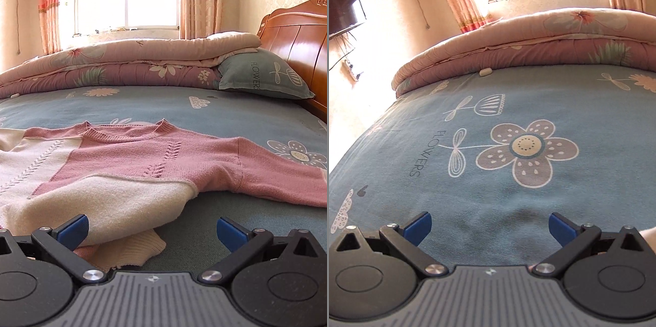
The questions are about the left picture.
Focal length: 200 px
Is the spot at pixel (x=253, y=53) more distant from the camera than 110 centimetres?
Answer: nope
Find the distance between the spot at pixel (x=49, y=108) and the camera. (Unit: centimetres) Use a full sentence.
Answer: Along the camera's viewing axis, the spot at pixel (x=49, y=108) is 58.9 centimetres out.
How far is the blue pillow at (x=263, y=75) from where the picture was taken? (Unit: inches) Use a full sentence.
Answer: The blue pillow at (x=263, y=75) sits 26.8 inches from the camera.
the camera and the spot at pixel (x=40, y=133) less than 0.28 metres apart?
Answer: nope
